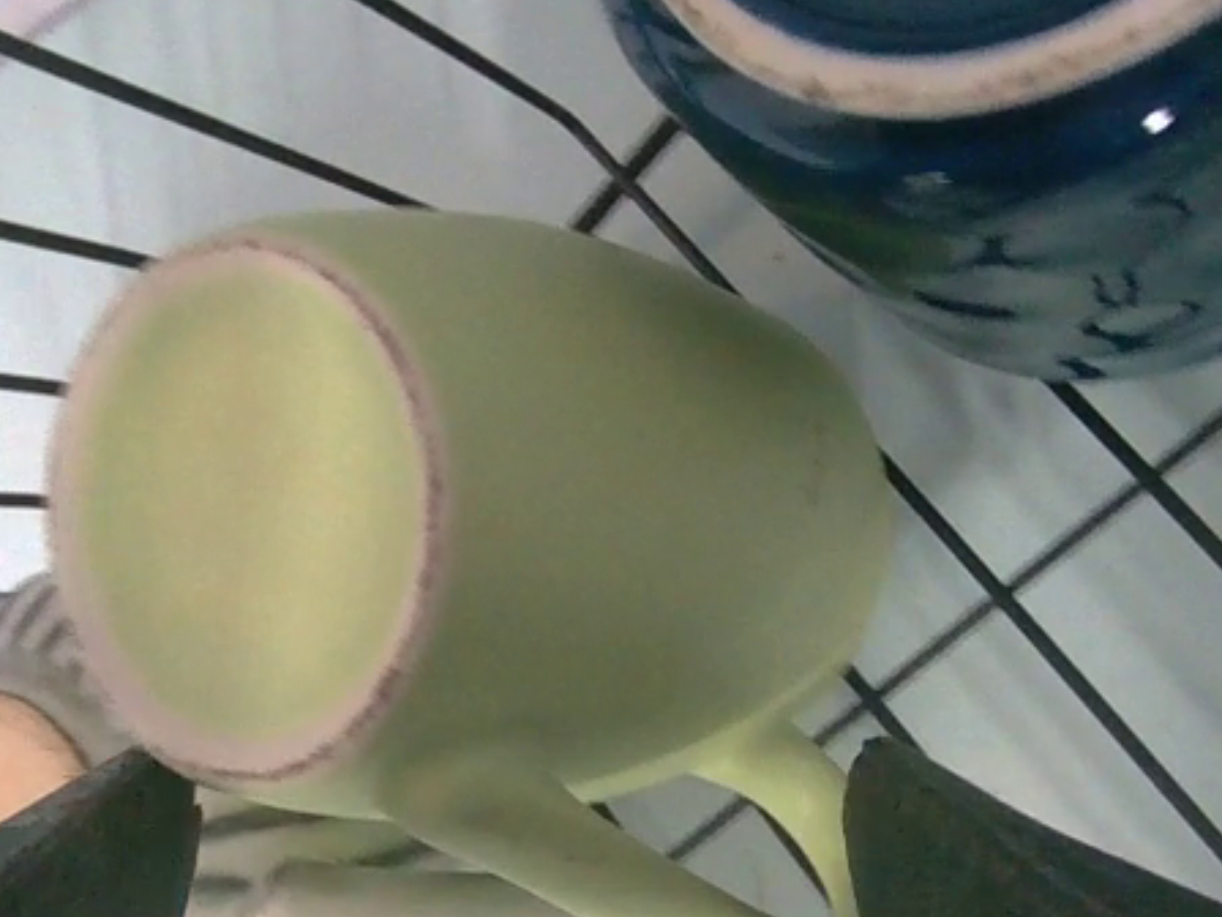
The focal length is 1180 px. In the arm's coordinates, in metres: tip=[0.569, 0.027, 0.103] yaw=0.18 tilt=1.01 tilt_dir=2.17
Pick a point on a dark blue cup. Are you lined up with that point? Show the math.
Dark blue cup: pixel (1103, 159)
Spot straight below the gripper: (518, 759)
Error right in the picture ≈ 0.070 m
Error up in the picture ≈ 0.054 m
Picture right, in the arm's axes = (cos(yaw), sin(yaw)) = (cos(0.18), sin(0.18)) = (0.984, 0.179)
Picture up, in the arm's axes = (-sin(yaw), cos(yaw)) = (-0.179, 0.984)
Move = error right × picture right + error up × picture up = 0.070 × (0.984, 0.179) + 0.054 × (-0.179, 0.984) = (0.059, 0.066) m
Goal = tip + move = (0.569, 0.027) + (0.059, 0.066) = (0.628, 0.093) m
Distance to move = √(0.059² + 0.066²) = 0.089 m
Lined up (within 0.02 m)? 0.089 ≥ 0.02, so no
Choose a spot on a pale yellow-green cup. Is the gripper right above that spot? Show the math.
Pale yellow-green cup: pixel (604, 612)
Spot straight below the gripper: (518, 759)
Error right in the picture ≈ 0.021 m
Error up in the picture ≈ 0.019 m
Picture right, in the arm's axes = (cos(yaw), sin(yaw)) = (cos(0.18), sin(0.18)) = (0.984, 0.179)
Picture up, in the arm's axes = (-sin(yaw), cos(yaw)) = (-0.179, 0.984)
Move = error right × picture right + error up × picture up = 0.021 × (0.984, 0.179) + 0.019 × (-0.179, 0.984) = (0.017, 0.022) m
Goal = tip + move = (0.569, 0.027) + (0.017, 0.022) = (0.586, 0.049) m
Distance to move = √(0.017² + 0.022²) = 0.028 m
Lined up (within 0.02 m)? 0.028 ≥ 0.02, so no
